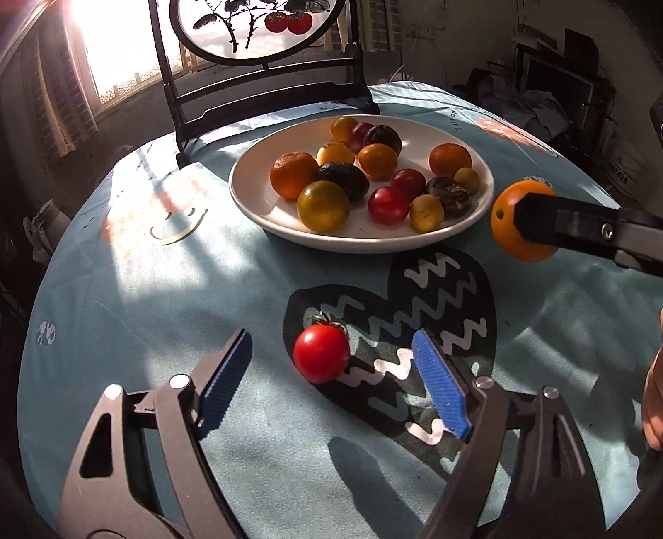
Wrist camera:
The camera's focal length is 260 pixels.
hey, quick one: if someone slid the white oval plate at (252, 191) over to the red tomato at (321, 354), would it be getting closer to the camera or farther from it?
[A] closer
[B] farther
A

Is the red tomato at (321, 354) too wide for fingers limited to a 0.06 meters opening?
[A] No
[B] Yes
A

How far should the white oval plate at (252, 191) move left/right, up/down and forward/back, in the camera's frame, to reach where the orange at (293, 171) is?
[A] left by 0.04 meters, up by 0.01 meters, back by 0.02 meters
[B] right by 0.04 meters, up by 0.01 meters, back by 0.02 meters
B

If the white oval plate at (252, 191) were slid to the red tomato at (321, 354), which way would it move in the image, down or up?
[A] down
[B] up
A

